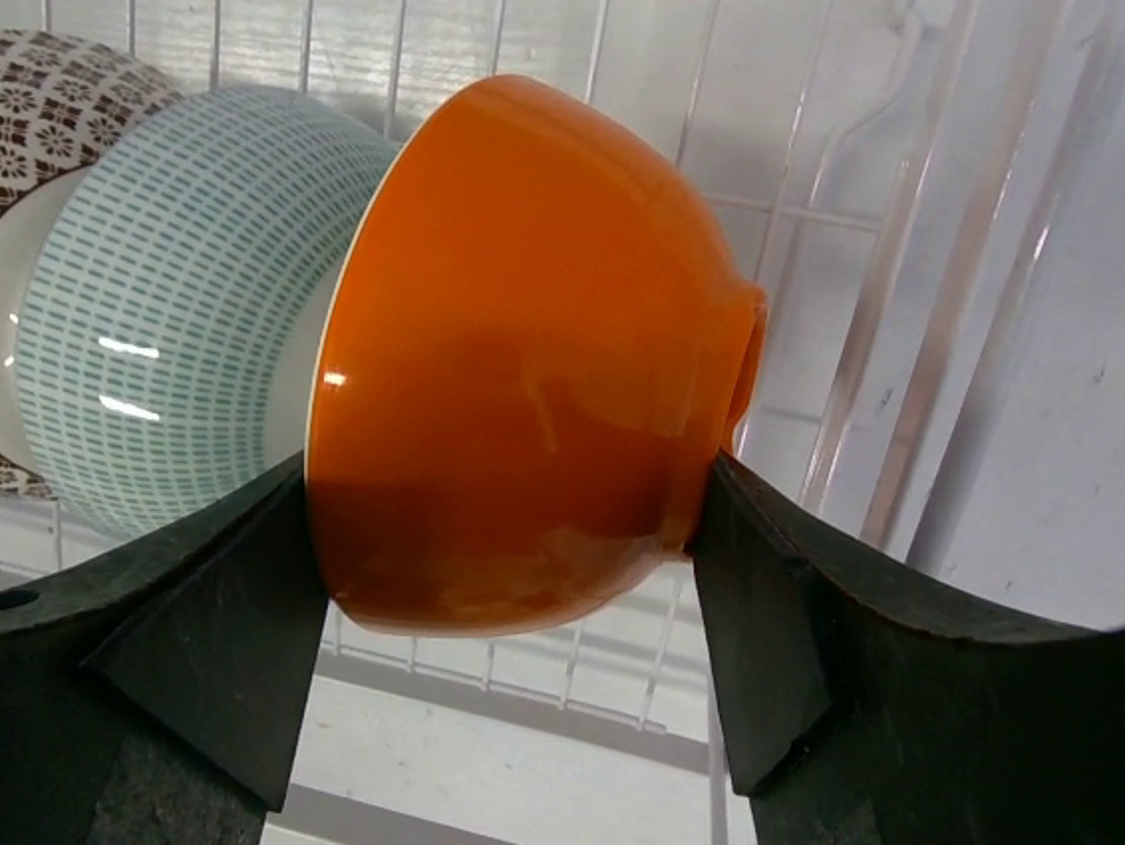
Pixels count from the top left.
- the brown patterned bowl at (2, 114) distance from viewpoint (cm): 15.3
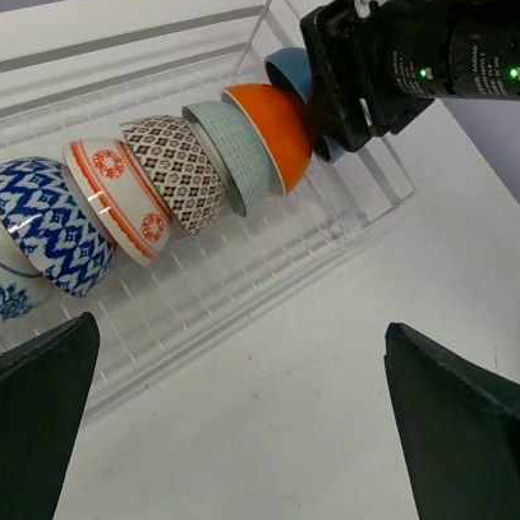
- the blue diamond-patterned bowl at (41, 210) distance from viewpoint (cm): 32.9
